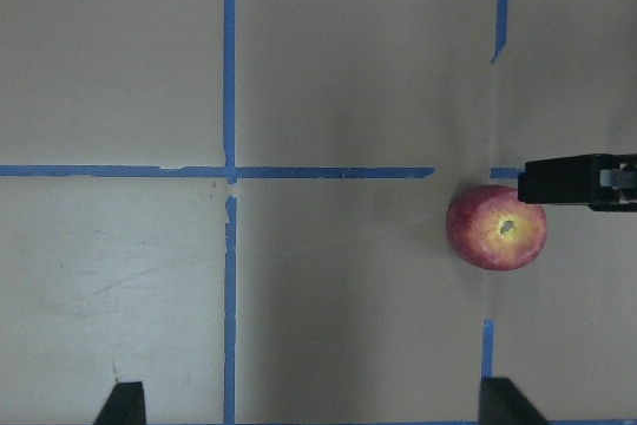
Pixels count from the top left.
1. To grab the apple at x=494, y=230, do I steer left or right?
right
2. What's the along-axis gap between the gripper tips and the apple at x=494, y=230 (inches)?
11.0
